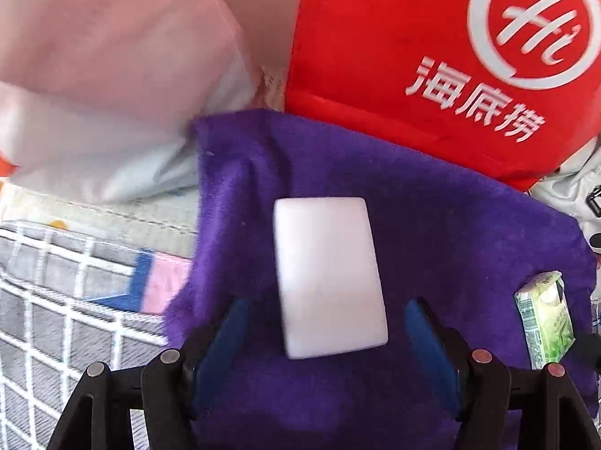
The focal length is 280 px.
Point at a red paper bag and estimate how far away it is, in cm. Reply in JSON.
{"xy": [484, 44], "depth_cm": 9.7}
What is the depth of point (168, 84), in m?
0.10
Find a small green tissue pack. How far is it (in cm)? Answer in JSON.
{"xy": [540, 301], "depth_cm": 16.7}
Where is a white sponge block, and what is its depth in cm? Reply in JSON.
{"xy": [329, 281], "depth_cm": 13.1}
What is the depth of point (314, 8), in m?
0.10
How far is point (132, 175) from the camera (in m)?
0.12
